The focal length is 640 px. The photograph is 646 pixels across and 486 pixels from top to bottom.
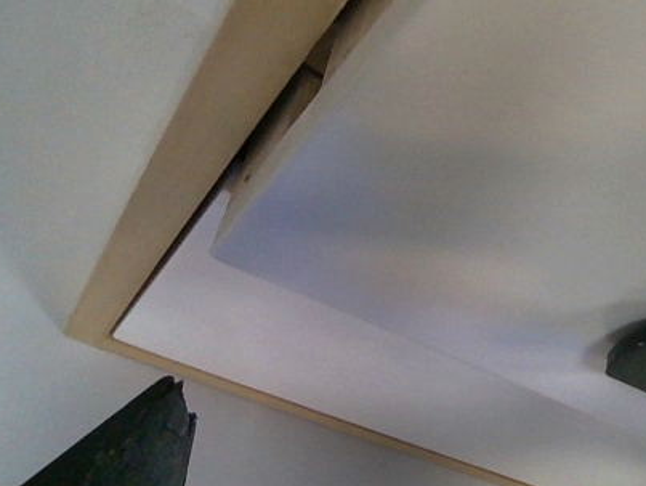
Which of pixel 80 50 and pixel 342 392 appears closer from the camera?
pixel 342 392

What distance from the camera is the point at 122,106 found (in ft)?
0.86

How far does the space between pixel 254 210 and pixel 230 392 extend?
0.461ft

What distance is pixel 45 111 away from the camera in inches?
9.65

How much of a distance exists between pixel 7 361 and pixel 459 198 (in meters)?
0.17

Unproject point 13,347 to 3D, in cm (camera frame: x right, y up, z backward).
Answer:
(-9.4, -3.2, -20.3)

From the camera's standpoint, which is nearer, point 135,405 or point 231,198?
point 135,405

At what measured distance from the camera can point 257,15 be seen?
84 mm

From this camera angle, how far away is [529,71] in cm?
6.5

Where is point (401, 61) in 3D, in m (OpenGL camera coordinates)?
(0.009, 0.019, -0.069)

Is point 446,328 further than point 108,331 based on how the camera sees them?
No

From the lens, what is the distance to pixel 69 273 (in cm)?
22.1

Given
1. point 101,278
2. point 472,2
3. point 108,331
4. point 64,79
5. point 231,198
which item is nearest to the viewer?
point 472,2

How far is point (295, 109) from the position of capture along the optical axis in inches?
3.62

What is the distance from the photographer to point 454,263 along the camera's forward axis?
9.4 centimetres

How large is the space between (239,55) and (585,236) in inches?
2.09

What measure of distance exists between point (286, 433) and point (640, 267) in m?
0.17

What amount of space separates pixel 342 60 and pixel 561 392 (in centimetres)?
8.3

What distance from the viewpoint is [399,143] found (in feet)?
0.25

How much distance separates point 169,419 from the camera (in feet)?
0.30

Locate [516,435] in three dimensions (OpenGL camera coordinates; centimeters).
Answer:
(6.3, -6.3, -20.1)

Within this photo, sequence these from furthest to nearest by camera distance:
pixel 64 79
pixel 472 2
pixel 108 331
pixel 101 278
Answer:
pixel 64 79
pixel 108 331
pixel 101 278
pixel 472 2

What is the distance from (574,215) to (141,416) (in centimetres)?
6.4
